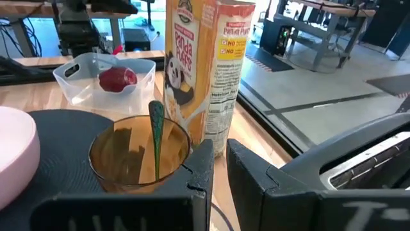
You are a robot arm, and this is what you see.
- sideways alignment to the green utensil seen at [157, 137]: Left: 61 millimetres
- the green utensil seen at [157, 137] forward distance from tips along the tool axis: 110 millimetres
